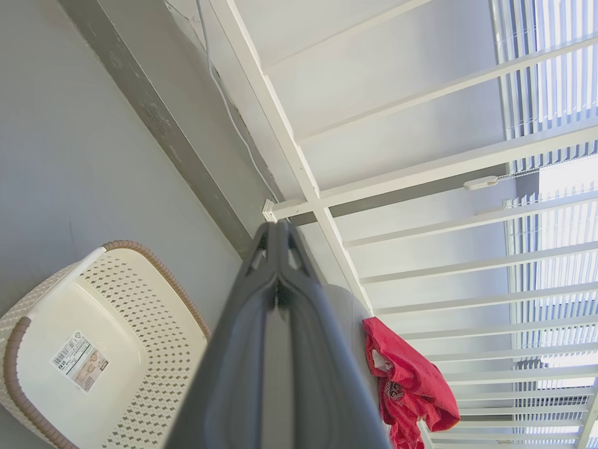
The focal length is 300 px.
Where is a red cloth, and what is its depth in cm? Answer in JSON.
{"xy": [416, 396], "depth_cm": 56.0}
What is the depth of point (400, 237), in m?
0.934
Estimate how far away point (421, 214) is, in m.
1.088
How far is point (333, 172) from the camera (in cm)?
111.6
